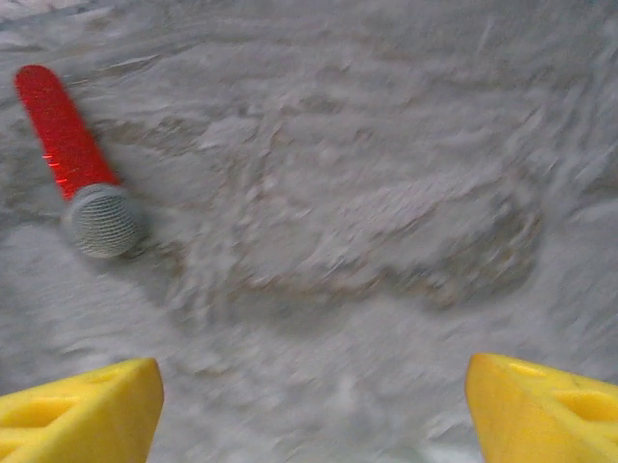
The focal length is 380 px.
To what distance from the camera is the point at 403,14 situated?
365mm

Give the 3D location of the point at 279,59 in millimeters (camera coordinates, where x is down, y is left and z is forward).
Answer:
(-167, 30, 362)

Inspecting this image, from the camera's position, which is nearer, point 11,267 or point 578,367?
point 578,367

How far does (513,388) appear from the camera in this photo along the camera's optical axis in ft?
0.242

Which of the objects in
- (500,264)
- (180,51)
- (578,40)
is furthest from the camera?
(180,51)

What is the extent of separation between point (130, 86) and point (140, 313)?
239 mm

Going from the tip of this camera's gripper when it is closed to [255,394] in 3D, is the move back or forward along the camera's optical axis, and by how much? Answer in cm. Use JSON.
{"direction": "forward", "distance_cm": 13.8}

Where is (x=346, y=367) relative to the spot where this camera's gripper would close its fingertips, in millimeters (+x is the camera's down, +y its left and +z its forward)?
(48, -21, 138)

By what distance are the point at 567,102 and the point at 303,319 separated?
0.265 m

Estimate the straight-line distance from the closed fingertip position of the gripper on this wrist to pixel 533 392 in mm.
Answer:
47

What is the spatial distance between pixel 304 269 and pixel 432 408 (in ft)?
0.381

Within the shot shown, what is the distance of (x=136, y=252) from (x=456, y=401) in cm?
24.4

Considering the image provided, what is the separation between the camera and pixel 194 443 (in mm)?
224

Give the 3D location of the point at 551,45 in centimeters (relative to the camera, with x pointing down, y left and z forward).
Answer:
(-16.1, -20.8, 32.2)

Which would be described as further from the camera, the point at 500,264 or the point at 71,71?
the point at 71,71

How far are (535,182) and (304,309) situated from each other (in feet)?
0.614

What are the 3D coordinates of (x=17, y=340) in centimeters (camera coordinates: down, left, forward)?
(7.9, 21.2, 27.0)

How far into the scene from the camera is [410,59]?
338mm

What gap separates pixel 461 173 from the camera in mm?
279

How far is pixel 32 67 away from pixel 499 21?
0.438m

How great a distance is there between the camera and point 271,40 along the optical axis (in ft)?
1.232

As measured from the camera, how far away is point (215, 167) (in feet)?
1.030

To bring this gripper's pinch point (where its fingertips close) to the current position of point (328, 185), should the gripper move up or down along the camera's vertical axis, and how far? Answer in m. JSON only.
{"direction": "up", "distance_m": 0.071}

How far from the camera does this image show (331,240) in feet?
0.886

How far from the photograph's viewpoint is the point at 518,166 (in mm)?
275

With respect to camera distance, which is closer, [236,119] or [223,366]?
[223,366]

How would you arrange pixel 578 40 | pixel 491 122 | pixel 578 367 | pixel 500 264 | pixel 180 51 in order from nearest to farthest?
pixel 578 367
pixel 500 264
pixel 491 122
pixel 578 40
pixel 180 51
